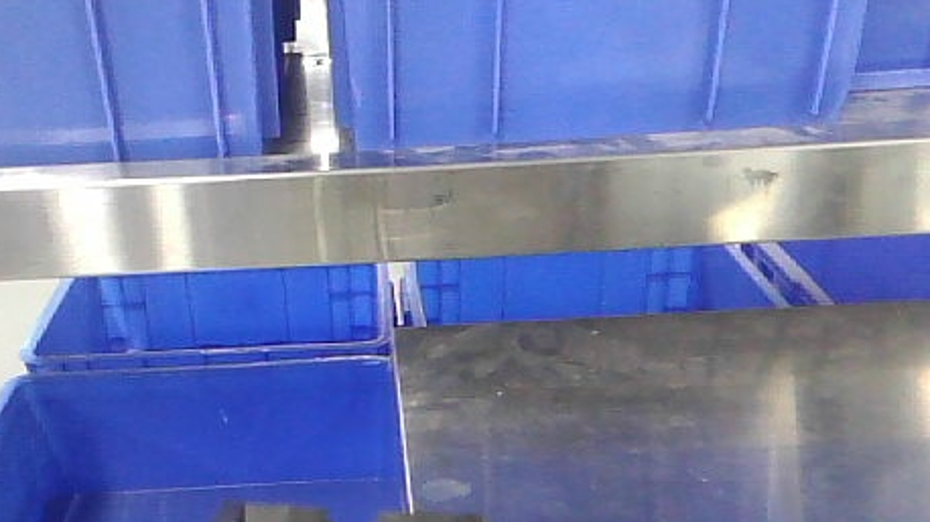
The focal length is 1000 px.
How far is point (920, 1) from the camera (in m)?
0.699
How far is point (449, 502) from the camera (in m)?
0.467
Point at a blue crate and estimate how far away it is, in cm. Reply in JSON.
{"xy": [94, 474], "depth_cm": 116.8}
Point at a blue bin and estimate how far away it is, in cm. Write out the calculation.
Position in the image: (514, 27)
Opposite edges: (331, 31), (859, 31)
Span in pixels = 859 - 331 = 528 px
Physical span ≈ 31.9 cm
Depth = focal length · physical span / span in pixels = 1000 · 31.9 / 528 = 60.4 cm
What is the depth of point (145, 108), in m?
0.618
